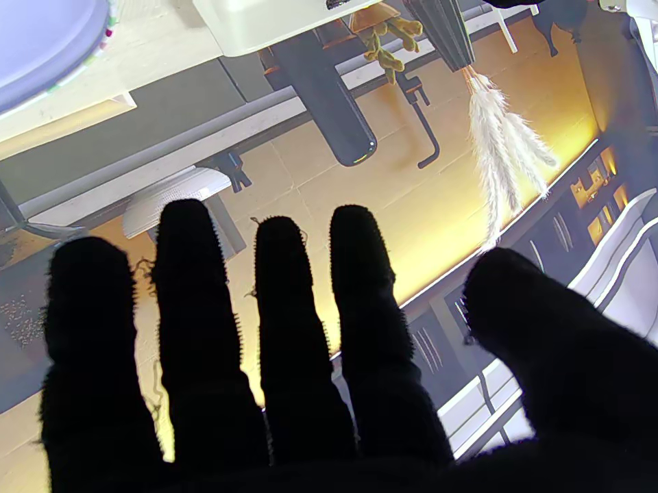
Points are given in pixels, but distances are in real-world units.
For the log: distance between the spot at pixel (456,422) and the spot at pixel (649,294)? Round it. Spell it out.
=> seventy-one centimetres
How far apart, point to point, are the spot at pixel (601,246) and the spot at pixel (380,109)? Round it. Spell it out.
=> sixty-six centimetres
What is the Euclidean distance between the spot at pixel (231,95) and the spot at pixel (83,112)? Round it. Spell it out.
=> nineteen centimetres
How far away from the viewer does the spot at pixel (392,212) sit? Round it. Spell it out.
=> sixty-three centimetres
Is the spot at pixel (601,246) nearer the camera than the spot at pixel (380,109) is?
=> no
